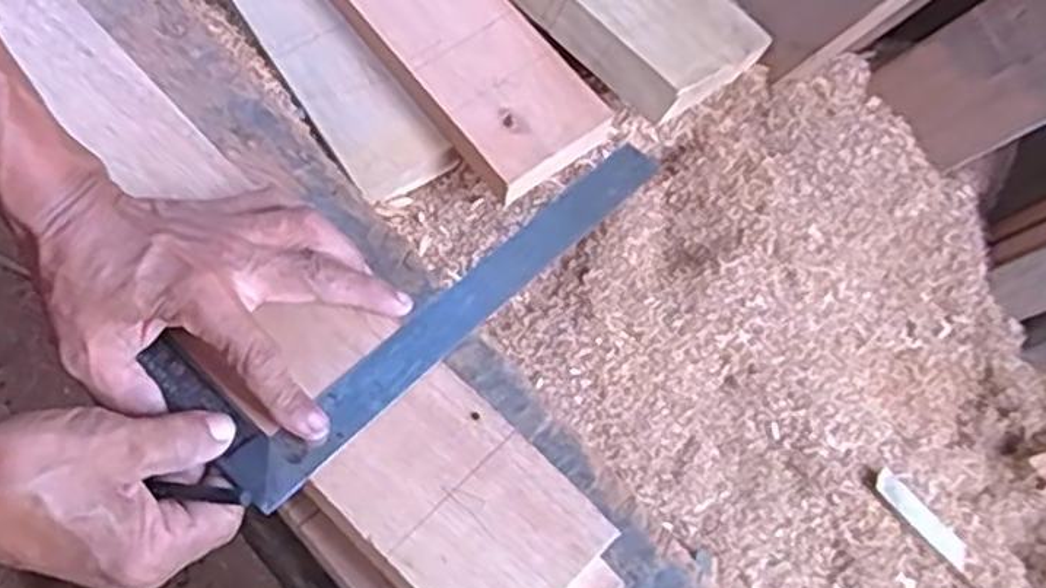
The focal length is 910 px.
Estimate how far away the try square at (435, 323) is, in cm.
47.6
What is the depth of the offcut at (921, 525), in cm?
73.5
